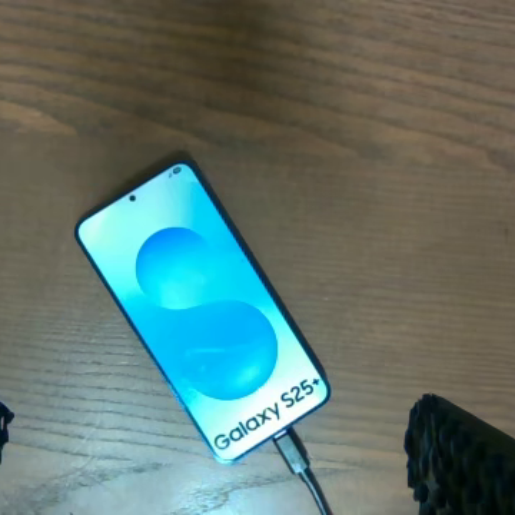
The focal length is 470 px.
**How wide is the phone, so I know how far to open the claw?**
around 0.075 m

**How long is the phone at its longest point?**
around 0.155 m

**If I'm looking through this camera, how far away is the phone?**
around 0.251 m

